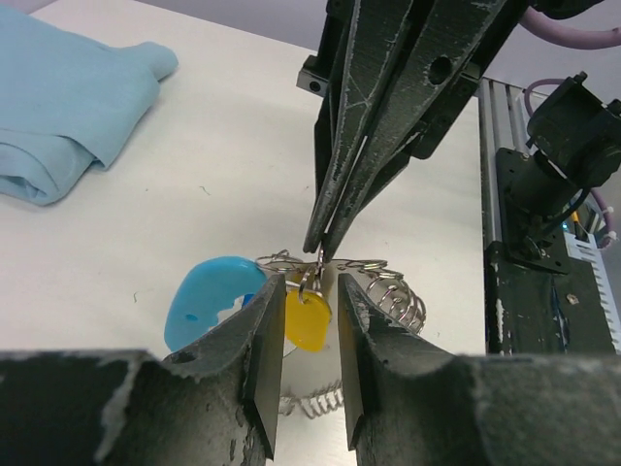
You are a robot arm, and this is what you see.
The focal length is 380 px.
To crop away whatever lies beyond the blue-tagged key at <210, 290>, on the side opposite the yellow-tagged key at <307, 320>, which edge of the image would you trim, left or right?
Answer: Left.
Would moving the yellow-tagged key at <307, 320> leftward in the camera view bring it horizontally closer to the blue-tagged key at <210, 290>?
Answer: Yes.
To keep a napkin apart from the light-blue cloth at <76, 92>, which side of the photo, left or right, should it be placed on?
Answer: Right.
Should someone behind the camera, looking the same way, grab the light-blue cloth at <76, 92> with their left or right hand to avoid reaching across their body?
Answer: Left.
